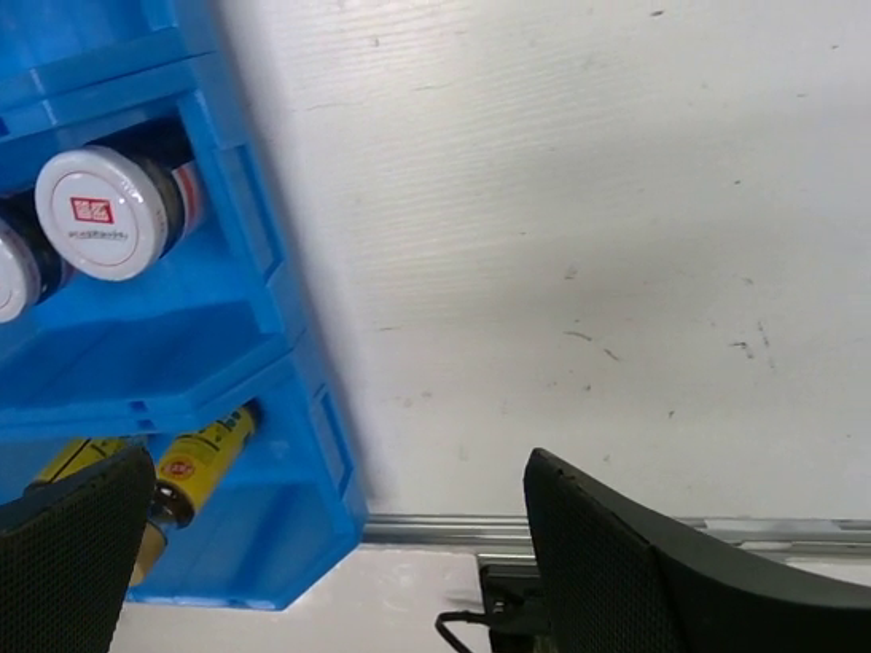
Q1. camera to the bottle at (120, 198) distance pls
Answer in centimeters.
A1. Approximately 27.5 cm.

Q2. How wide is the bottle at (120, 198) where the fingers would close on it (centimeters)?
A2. Approximately 7.5 cm.

